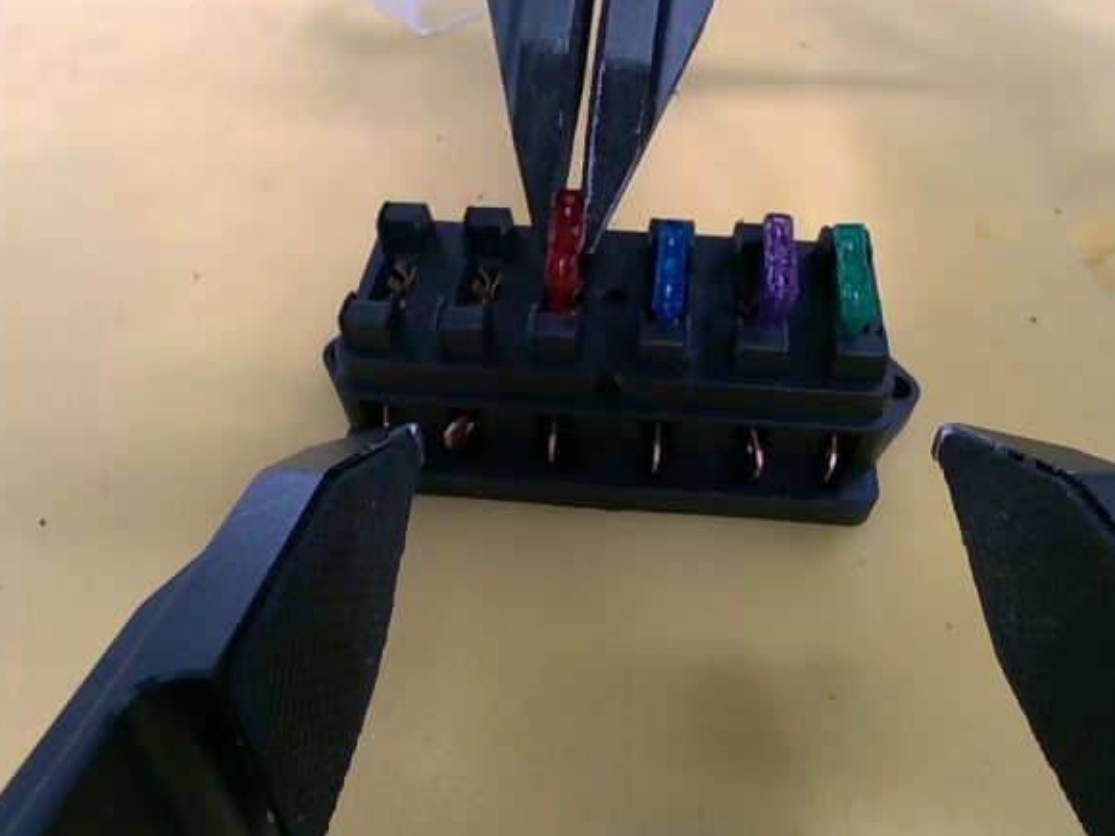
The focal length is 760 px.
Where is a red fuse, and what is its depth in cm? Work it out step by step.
Pixel: (564, 243)
Edges: (559, 313), (569, 190)
Apparent size = √((569 - 559)² + (313 - 190)²) = 123 px
Physical size ≈ 2.1 cm
Depth = focal length · physical size / apparent size = 760 · 2.1 / 123 = 13.0 cm
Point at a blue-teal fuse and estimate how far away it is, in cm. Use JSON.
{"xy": [675, 233], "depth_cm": 13.1}
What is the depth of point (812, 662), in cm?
12.4
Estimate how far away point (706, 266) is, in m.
0.137
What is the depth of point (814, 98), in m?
0.217
